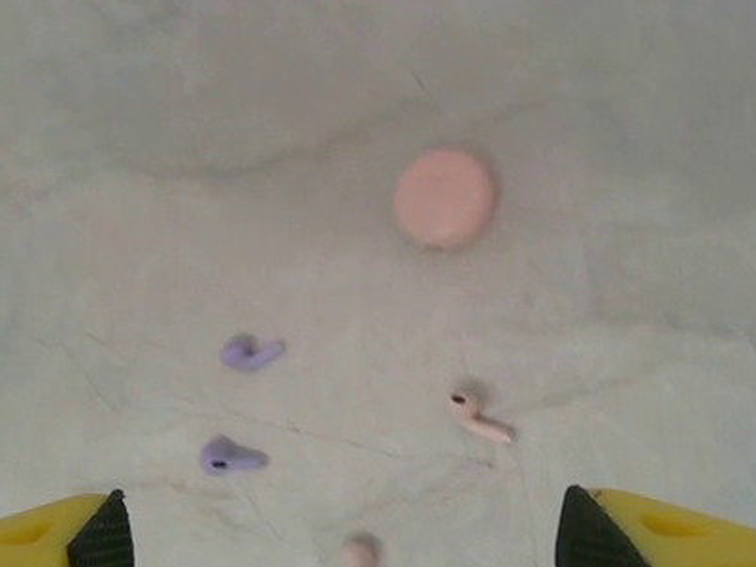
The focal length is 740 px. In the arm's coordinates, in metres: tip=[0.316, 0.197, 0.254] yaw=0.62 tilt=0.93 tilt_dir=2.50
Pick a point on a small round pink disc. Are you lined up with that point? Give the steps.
Small round pink disc: at (445, 194)
Where the gripper would land if lowered vertically: (569, 556)
Error right in the picture ≈ -0.033 m
Error up in the picture ≈ 0.159 m
Picture right, in the arm's axes = (cos(yaw), sin(yaw)) = (cos(0.62), sin(0.62)) = (0.814, 0.581)
Picture up, in the arm's axes = (-sin(yaw), cos(yaw)) = (-0.581, 0.814)
Move = error right × picture right + error up × picture up = -0.033 × (0.814, 0.581) + 0.159 × (-0.581, 0.814) = (-0.119, 0.110) m
Target = tip + move = (0.316, 0.197) + (-0.119, 0.110) = (0.197, 0.307) m
Distance to move = √((-0.119)² + 0.110²) = 0.162 m
Lined up (within 0.02 m)? 0.162 ≥ 0.02, so no
